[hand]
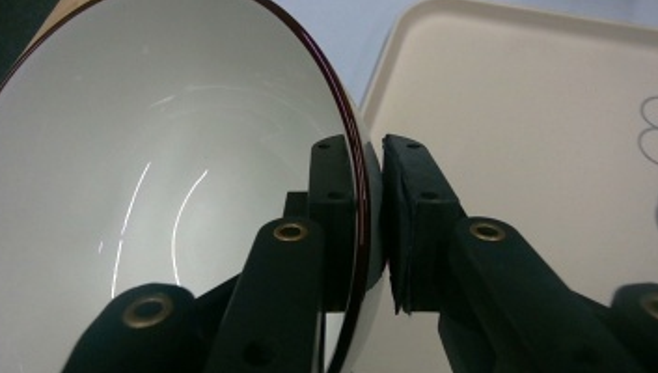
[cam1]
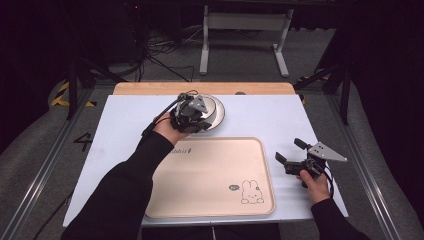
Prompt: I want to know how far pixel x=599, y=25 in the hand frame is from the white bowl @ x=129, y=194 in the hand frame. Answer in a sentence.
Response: They're about 28.6 cm apart.

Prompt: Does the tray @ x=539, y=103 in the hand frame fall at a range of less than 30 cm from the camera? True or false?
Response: true

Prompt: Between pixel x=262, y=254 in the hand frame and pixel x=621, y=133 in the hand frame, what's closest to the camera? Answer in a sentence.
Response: Pixel x=262, y=254 in the hand frame is nearer.

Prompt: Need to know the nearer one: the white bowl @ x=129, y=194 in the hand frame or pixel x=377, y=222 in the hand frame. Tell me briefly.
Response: Closer: pixel x=377, y=222 in the hand frame

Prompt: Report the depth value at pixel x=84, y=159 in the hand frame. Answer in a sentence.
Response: It's roughly 12.4 cm from the lens.

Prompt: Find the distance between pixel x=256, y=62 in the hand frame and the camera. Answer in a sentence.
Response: That's 10.7 cm.

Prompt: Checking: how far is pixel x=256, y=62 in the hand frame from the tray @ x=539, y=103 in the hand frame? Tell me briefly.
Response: Just about 20.8 cm.

